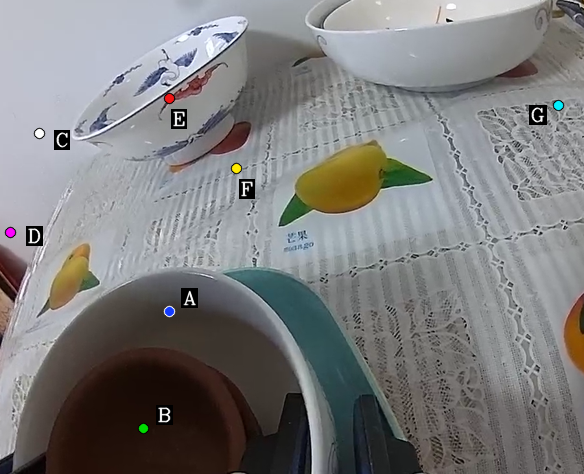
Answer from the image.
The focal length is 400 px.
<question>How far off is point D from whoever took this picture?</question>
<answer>57.1 centimetres</answer>
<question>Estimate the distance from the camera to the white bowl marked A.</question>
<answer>13.5 centimetres</answer>
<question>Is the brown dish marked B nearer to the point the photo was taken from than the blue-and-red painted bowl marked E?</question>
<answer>Yes</answer>
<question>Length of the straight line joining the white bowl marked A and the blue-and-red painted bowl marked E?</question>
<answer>18.1 centimetres</answer>
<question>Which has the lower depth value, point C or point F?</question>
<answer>Point F</answer>
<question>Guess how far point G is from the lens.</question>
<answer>21.1 centimetres</answer>
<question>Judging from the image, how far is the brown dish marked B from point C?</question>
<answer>49.7 centimetres</answer>
